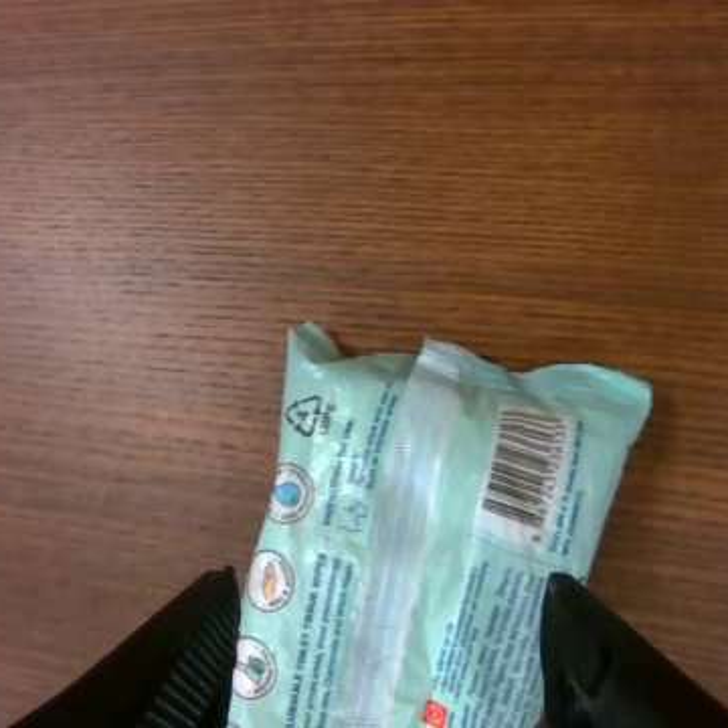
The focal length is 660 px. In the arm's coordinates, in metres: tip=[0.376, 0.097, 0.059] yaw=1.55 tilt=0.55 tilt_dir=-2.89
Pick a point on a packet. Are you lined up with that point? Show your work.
Packet: pixel (445, 482)
Going straight down, the gripper lands at: (419, 553)
Gap right in the picture ≈ 0.006 m
Gap up in the picture ≈ 0.014 m
Picture right, in the arm's axes = (cos(yaw), sin(yaw)) = (cos(1.55), sin(1.55)) = (0.021, 1.000)
Picture up, in the arm's axes = (-sin(yaw), cos(yaw)) = (-1.000, 0.021)
Move = gap right × picture right + gap up × picture up = 0.006 × (0.021, 1.000) + 0.014 × (-1.000, 0.021) = (-0.014, 0.006) m
New position = tip + move = (0.376, 0.097) + (-0.014, 0.006) = (0.362, 0.103) m
Length of the move = √((-0.014)² + 0.006²) = 0.015 m
Lined up (within 0.02 m)? 0.015 < 0.02, so yes
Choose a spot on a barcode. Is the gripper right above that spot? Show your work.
Barcode: pixel (526, 451)
Going straight down, the gripper lands at: (419, 553)
Gap right in the picture ≈ 0.022 m
Gap up in the picture ≈ 0.020 m
Picture right, in the arm's axes = (cos(yaw), sin(yaw)) = (cos(1.55), sin(1.55)) = (0.021, 1.000)
Picture up, in the arm's axes = (-sin(yaw), cos(yaw)) = (-1.000, 0.021)
Move = gap right × picture right + gap up × picture up = 0.022 × (0.021, 1.000) + 0.020 × (-1.000, 0.021) = (-0.020, 0.022) m
New position = tip + move = (0.376, 0.097) + (-0.020, 0.022) = (0.356, 0.119) m
Length of the move = √((-0.020)² + 0.022²) = 0.030 m
Lined up (within 0.02 m)? 0.030 ≥ 0.02, so no
